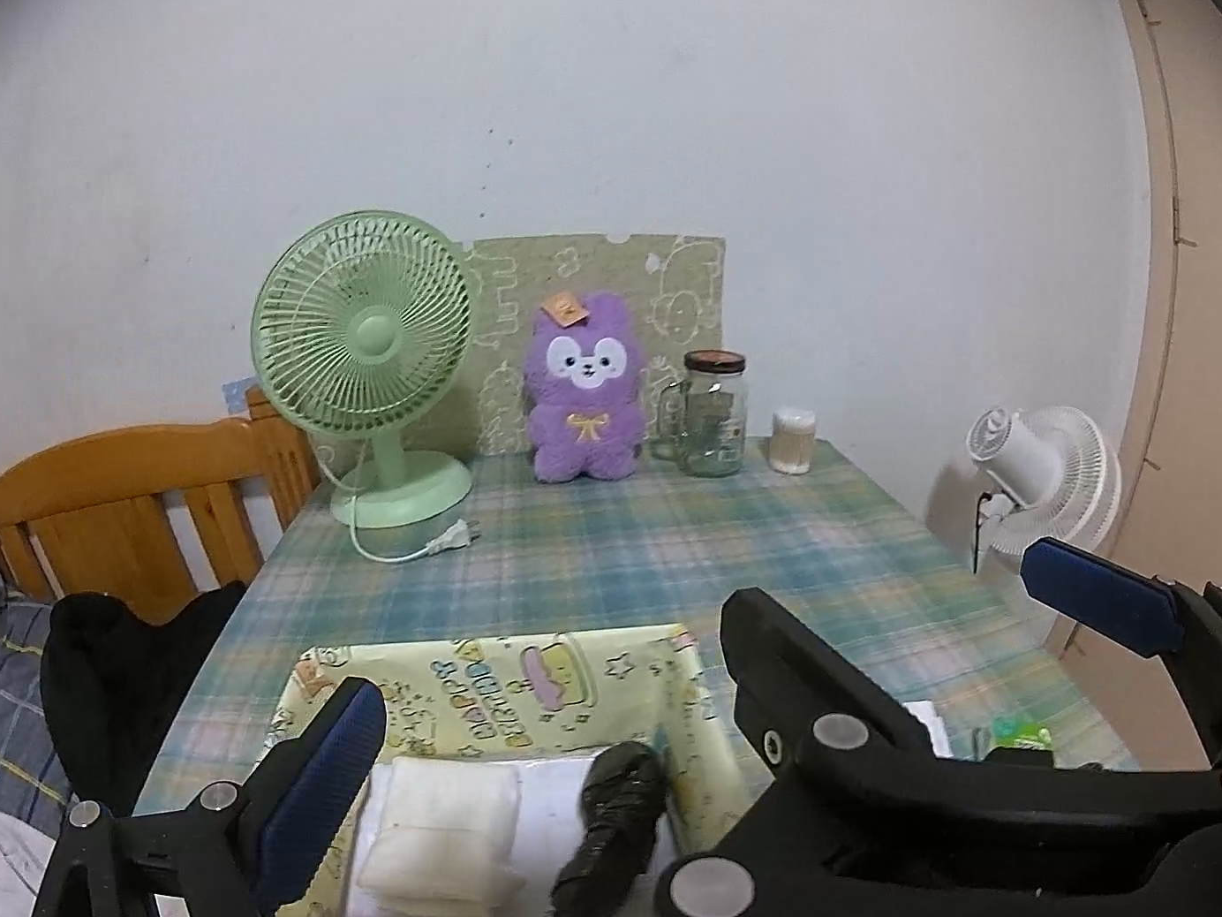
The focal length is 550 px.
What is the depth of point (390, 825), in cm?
22.8
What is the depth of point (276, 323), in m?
0.38
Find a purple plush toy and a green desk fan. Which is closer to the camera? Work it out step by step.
Purple plush toy: pixel (585, 369), depth ≈ 59.0 cm
Green desk fan: pixel (359, 329), depth ≈ 41.1 cm
Comparison: 41.1 < 59.0
Closer to the camera: green desk fan
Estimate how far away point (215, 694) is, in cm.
33.4
